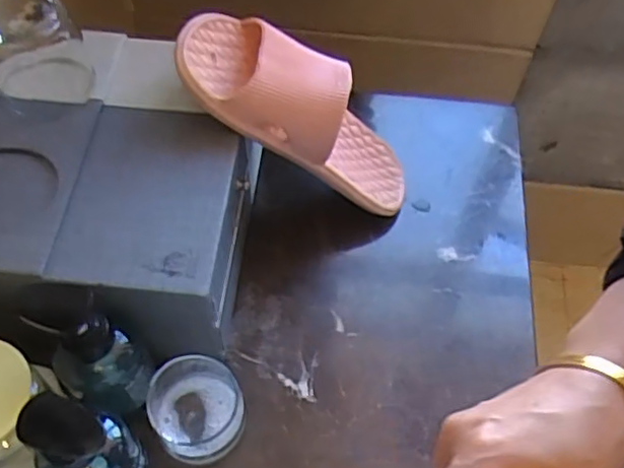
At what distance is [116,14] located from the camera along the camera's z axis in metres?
0.950

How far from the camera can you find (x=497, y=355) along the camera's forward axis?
570mm

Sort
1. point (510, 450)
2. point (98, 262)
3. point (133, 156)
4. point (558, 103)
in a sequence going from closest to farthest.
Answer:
point (510, 450)
point (98, 262)
point (133, 156)
point (558, 103)

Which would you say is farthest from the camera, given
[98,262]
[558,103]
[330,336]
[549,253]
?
[549,253]

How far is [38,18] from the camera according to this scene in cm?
50.1

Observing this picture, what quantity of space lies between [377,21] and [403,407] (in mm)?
598

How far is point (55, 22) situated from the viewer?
0.506 m

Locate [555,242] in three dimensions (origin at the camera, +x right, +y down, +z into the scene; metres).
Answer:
(0.491, 0.018, 1.311)

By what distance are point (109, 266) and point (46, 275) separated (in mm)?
45

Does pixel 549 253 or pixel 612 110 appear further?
pixel 549 253

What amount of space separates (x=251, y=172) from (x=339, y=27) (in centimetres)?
43.8

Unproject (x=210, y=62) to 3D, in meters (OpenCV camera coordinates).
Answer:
(-0.082, -0.138, 0.522)

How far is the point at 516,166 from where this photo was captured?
2.283ft

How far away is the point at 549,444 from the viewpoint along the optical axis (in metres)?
0.249

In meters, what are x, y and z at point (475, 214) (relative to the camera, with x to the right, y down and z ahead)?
(0.166, -0.019, 0.658)

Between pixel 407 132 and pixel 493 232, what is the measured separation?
144mm

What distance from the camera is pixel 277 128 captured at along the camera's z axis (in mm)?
533

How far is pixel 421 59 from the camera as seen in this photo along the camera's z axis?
100.6 cm

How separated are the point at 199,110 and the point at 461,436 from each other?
0.370 meters

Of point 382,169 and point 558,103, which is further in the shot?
point 558,103

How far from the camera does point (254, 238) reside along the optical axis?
0.646 m

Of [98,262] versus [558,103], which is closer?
[98,262]

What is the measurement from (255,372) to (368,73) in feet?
2.068
